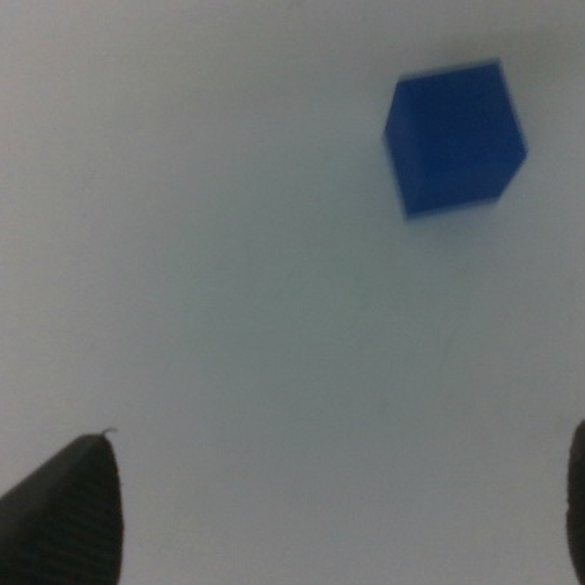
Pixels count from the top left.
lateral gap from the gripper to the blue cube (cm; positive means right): +5.9
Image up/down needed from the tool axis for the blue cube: up
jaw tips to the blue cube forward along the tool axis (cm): 24.1
